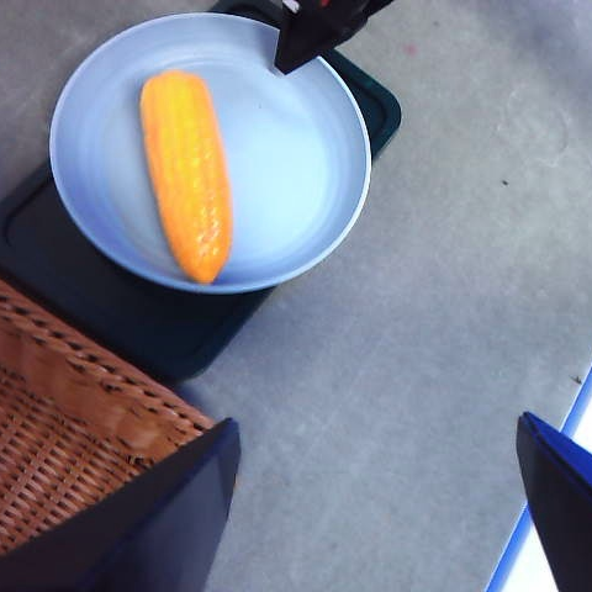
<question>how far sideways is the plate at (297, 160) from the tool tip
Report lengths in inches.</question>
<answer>left by 2.4</answer>
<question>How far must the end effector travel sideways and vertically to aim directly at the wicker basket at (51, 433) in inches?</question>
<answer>left by 7.4; down by 4.5</answer>
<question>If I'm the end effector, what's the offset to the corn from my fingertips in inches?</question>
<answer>left by 4.8; up by 0.8; forward by 9.9</answer>
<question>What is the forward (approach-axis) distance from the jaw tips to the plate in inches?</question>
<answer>12.4</answer>
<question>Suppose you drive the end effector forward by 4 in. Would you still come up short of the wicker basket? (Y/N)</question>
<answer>Y</answer>
